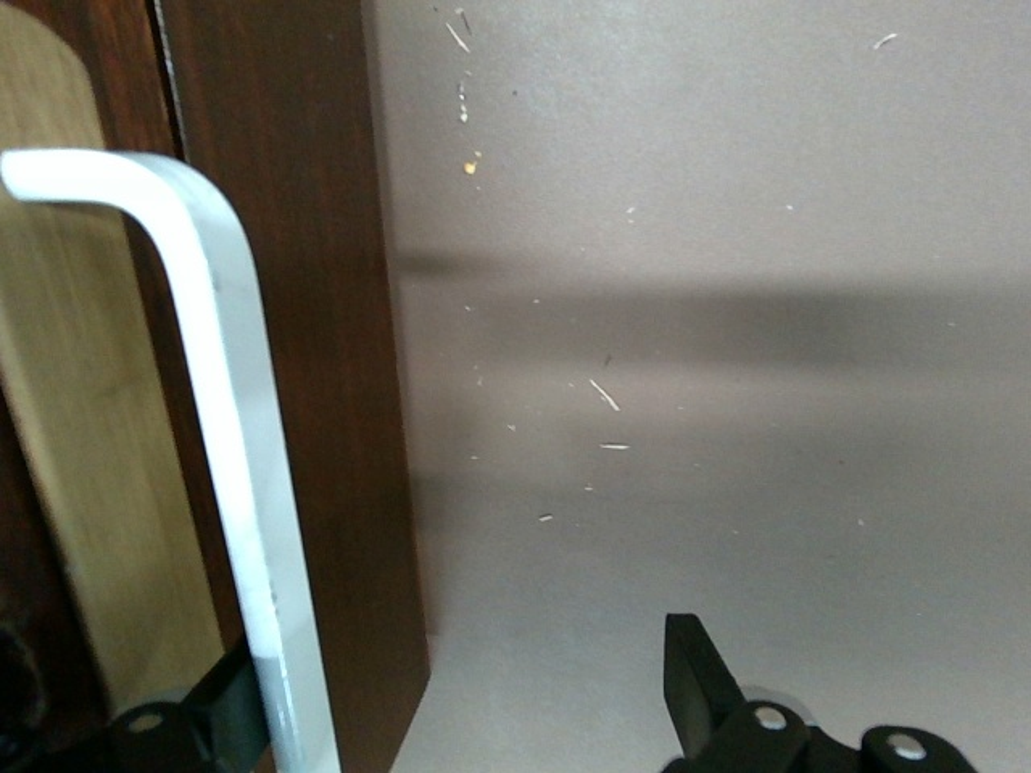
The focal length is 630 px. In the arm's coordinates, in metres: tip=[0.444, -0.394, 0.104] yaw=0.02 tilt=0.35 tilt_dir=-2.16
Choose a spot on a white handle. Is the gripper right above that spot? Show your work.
White handle: pixel (195, 229)
Going straight down, the gripper lands at: (549, 442)
Gap right in the image ≈ -0.036 m
Gap up in the image ≈ 0.107 m
Image right, in the arm's axes = (cos(yaw), sin(yaw)) = (cos(0.02), sin(0.02)) = (1.000, 0.020)
Image up, in the arm's axes = (-sin(yaw), cos(yaw)) = (-0.020, 1.000)
Move = gap right × image right + gap up × image up = -0.036 × (1.000, 0.020) + 0.107 × (-0.020, 1.000) = (-0.038, 0.106) m
Target = tip + move = (0.444, -0.394) + (-0.038, 0.106) = (0.406, -0.288) m
Distance to move = √((-0.038)² + 0.106²) = 0.113 m
Lined up (within 0.02 m)? 0.113 ≥ 0.02, so no
